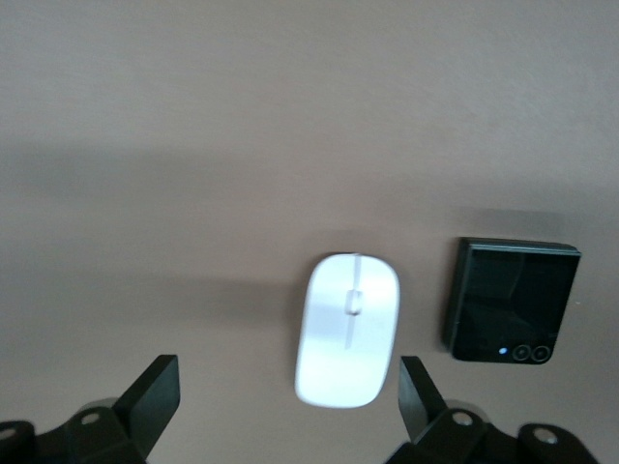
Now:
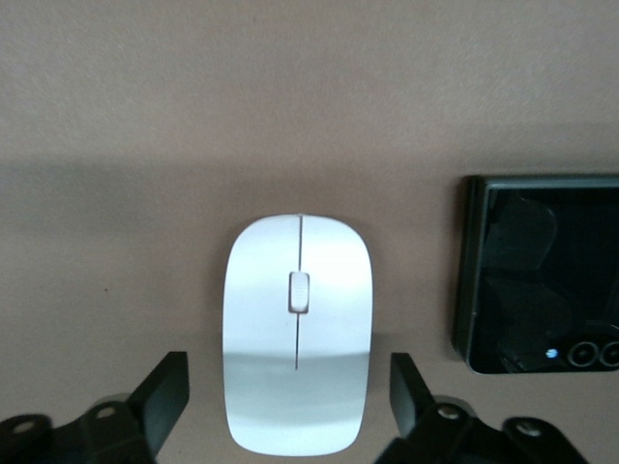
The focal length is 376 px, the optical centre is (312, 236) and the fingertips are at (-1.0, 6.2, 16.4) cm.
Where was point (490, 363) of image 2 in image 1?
[465, 354]
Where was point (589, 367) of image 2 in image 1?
[524, 361]
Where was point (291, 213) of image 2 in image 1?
[351, 252]
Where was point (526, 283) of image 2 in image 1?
[490, 306]
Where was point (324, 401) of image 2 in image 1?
[360, 371]
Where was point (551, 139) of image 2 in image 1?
[513, 219]
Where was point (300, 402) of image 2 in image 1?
[345, 371]
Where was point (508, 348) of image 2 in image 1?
[476, 346]
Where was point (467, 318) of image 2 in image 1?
[452, 325]
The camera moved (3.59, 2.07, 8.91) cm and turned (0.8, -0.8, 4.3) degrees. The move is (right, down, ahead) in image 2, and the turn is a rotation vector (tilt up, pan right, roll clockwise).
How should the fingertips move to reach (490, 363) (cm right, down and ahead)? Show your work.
Match in image 1: (465, 354)
Lens distortion: small
Without the rotation = (465, 354) rotated by (-0.8, 0.8, -4.3) degrees = (481, 348)
Parallax in y = 348 - 363 = -15 px
Pixels from centre = 348 - 236 = 112 px
Depth = (focal length * move down - pixels from centre * move ahead) / parallax = (376 * 2.07 - 112 * 8.91) / (-15) = (778.32 - 997.92) / (-15) = -219.6 / (-15) = 14.6 cm
Right of the camera = (x - centre x) * depth / focal length = (490 - 312) * 14.6 / 376 = 6.9 cm
Down from the camera = (y - centre y) * depth / focal length = (363 - 236) * 14.6 / 376 = 4.9 cm
From the fingertips = (right, down, depth) - fingertips = (6.9, 4.9, 14.6) - (-1.0, 6.2, 16.4) = (7.9, -1.3, -1.8) cm
Is that point where the fingertips would close? no
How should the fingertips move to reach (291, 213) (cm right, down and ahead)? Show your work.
Match in image 1: (351, 252)
Lens distortion: small
Without the rotation = (351, 252) rotated by (-0.8, 0.8, -4.3) degrees = (358, 254)
Parallax in x = 358 - 291 = 67 px
Pixels from centre = 358 - 312 = 46 px
Depth = (focal length * move right - pixels from centre * move ahead) / parallax = (376 * 3.59 - 46 * 8.91) / 67 = (1349.84 - 409.86) / 67 = 939.98 / 67 = 14.0 cm
Right of the camera = (x - centre x) * depth / focal length = (291 - 312) * 14.0 / 376 = -0.8 cm
Down from the camera = (y - centre y) * depth / focal length = (213 - 236) * 14.0 / 376 = -0.9 cm
From the fingertips = (right, down, depth) - fingertips = (-0.8, -0.9, 14.0) - (-1.0, 6.2, 16.4) = (0.2, -7.1, -2.4) cm
Is that point where the fingertips would close? no
